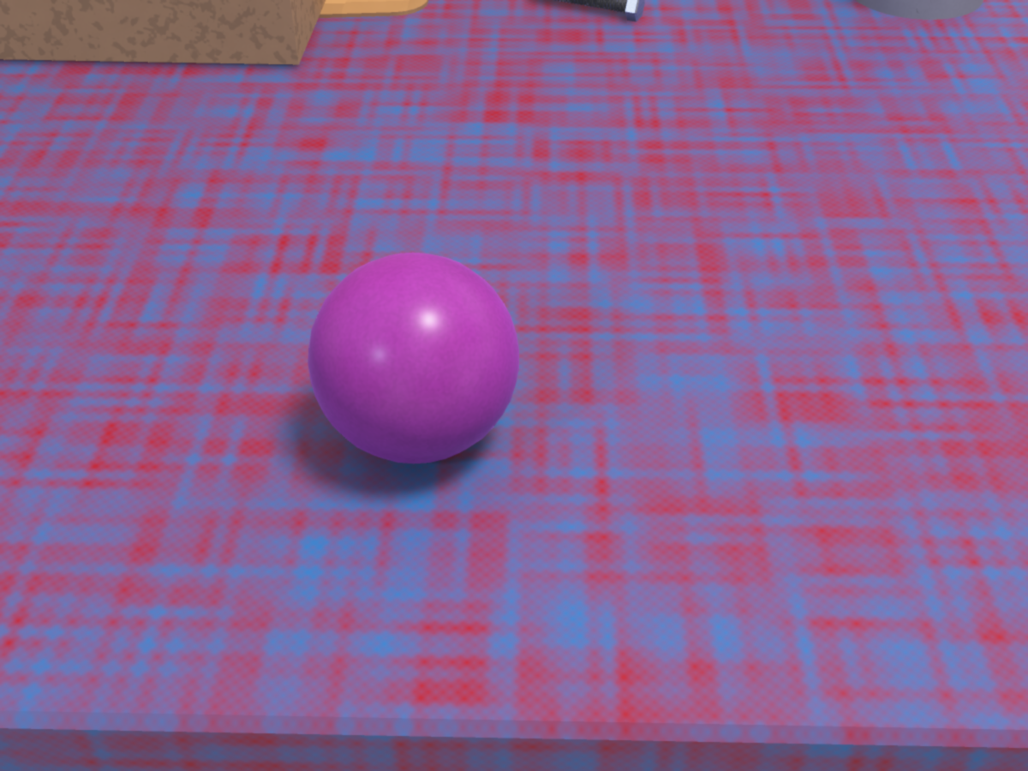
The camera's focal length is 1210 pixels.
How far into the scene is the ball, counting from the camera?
~8.2 in.
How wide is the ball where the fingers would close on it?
~1.5 in.
